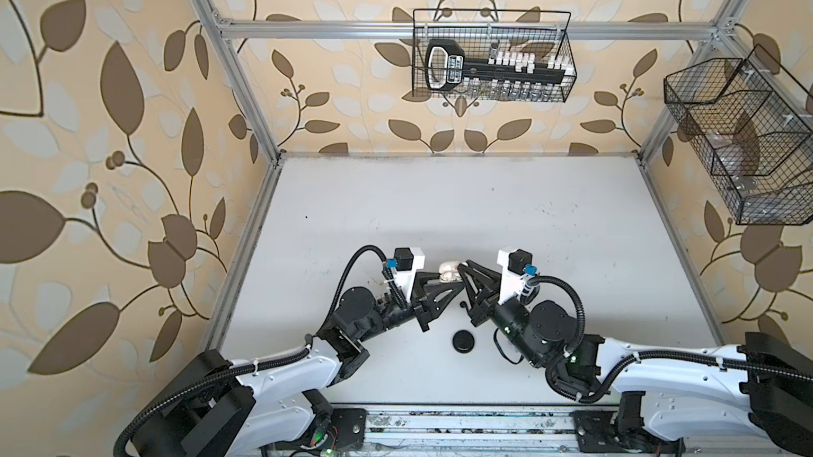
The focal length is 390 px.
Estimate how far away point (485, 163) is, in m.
1.229
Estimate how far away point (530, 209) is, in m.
1.085
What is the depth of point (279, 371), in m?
0.513
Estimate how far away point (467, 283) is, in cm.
69.7
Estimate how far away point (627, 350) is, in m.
0.551
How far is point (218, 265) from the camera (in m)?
0.991
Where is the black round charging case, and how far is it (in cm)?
(463, 341), 84.8 cm
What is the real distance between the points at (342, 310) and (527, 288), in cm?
29.1
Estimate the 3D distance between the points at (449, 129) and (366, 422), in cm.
79.4
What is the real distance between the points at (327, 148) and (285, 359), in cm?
82.0
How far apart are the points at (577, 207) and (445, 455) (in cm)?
70.0
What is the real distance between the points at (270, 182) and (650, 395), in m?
1.118
